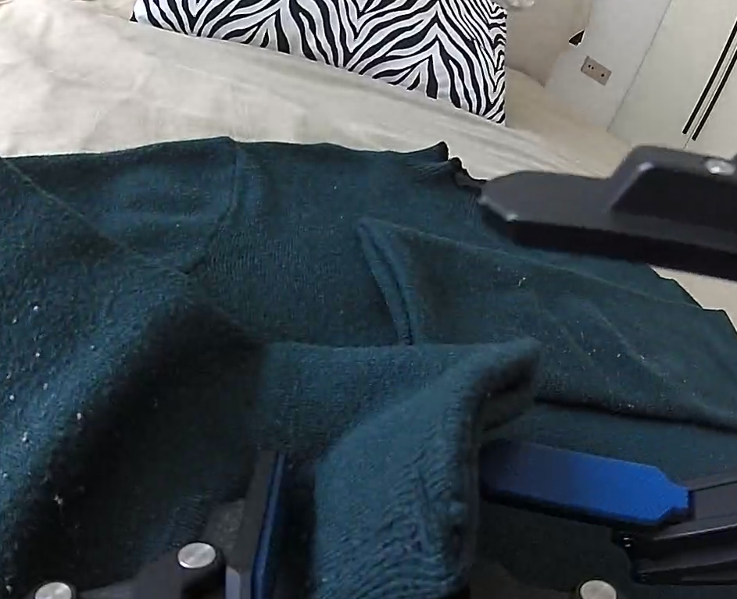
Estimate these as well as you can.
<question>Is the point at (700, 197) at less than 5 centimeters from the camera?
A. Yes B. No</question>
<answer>B</answer>
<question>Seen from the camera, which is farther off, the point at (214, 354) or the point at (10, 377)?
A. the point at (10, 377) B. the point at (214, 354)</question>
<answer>B</answer>
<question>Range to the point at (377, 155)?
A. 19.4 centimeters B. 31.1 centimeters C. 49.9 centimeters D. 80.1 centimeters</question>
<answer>B</answer>
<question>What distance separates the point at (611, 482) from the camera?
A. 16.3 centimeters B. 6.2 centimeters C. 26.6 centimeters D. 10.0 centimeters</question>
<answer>D</answer>
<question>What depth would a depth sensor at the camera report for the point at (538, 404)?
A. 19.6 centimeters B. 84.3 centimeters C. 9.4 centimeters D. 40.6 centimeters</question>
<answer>A</answer>
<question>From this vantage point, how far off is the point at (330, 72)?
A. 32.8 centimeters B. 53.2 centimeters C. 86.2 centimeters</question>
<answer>B</answer>
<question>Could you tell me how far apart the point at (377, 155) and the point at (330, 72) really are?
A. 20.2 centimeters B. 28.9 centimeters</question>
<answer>B</answer>
